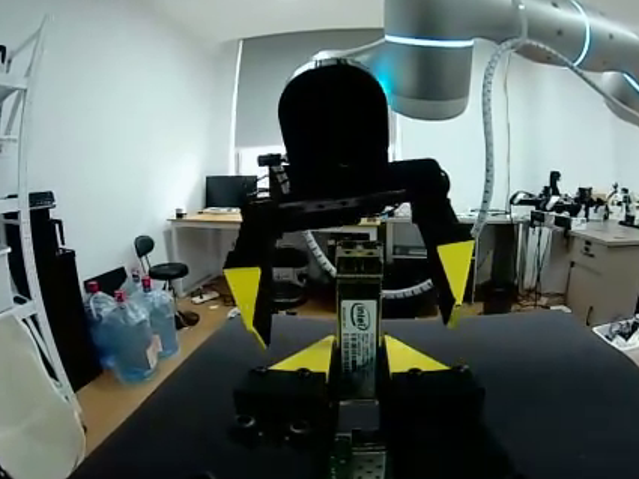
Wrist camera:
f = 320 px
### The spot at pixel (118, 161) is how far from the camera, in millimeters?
1952 mm

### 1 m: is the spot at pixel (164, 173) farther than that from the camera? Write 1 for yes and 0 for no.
1

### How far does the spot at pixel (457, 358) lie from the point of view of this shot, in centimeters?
41.8 cm

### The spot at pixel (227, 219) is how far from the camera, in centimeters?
259.4 cm

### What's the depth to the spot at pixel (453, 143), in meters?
2.586 m

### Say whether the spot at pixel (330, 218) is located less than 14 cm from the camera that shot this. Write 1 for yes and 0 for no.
0

